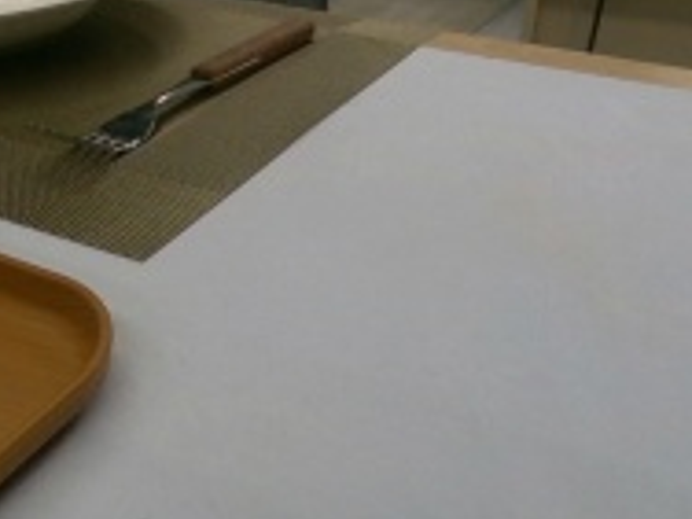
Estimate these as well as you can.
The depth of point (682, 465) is 18.6 centimeters.
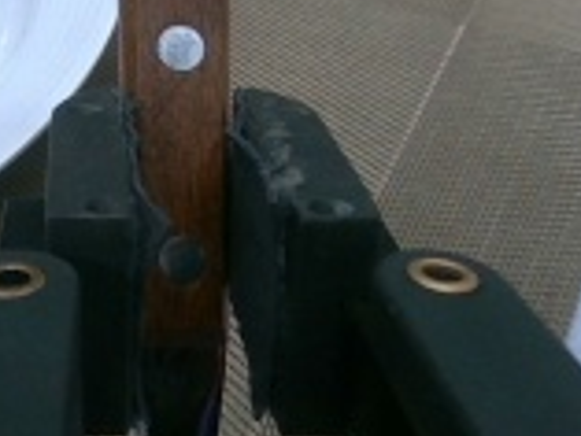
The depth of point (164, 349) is 9.7 centimeters.
